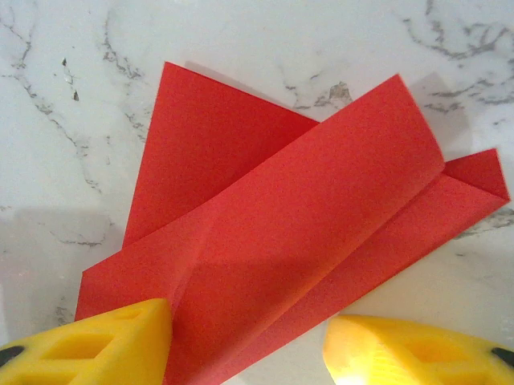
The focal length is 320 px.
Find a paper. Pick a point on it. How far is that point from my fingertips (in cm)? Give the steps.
Where the fingertips would meet: at (258, 317), depth: about 9.3 cm
Paper: at (271, 216), depth: about 7.4 cm
Forward = object depth - fingertip depth = 7.4 - 9.3 = -1.9 cm
Right of the fingertips: about 0.3 cm
Down from the fingertips: about -3.1 cm
Distance = sqrt(forward^2 + right^2 + down^2) = sqrt((-1.9)^2 + 0.3^2 + (-3.1)^2) = 3.6 cm
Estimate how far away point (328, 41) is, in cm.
7.1
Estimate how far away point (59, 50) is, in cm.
9.4
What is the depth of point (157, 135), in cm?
8.8
